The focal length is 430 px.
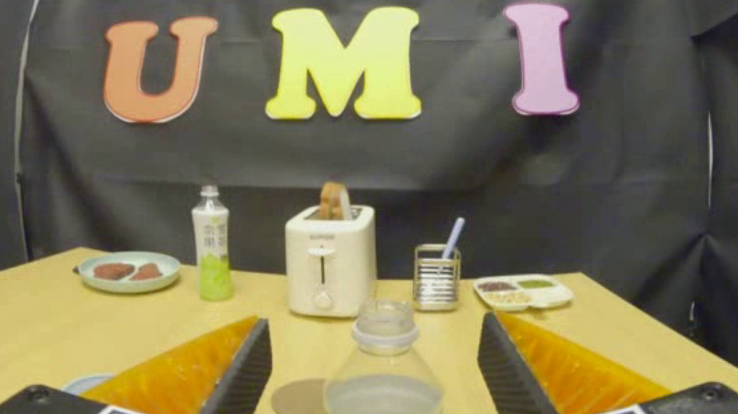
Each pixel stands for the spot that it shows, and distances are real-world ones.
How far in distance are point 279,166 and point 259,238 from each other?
185mm

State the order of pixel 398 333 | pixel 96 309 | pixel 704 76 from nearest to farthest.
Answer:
pixel 398 333
pixel 96 309
pixel 704 76

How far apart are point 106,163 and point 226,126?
0.341 metres

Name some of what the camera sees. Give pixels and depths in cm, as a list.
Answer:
- round brown coaster [301, 404]: 38.3 cm

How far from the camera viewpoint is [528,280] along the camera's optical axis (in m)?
0.730

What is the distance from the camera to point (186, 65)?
89.1 cm

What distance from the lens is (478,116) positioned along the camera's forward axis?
0.867 m

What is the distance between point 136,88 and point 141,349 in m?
0.751

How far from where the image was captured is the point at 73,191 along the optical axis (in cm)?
91.9

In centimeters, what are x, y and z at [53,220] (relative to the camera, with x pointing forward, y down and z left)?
(92.6, 8.1, 85.3)

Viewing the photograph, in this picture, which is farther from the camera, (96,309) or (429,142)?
(429,142)

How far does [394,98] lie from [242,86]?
34.6cm

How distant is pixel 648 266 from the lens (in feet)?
2.713

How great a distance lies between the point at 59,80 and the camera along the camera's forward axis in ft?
2.865

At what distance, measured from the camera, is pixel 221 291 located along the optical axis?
0.672 metres

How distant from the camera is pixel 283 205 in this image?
910mm

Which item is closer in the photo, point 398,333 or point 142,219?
point 398,333

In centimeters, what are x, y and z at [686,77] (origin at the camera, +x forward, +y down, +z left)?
(75.1, -31.7, -75.0)
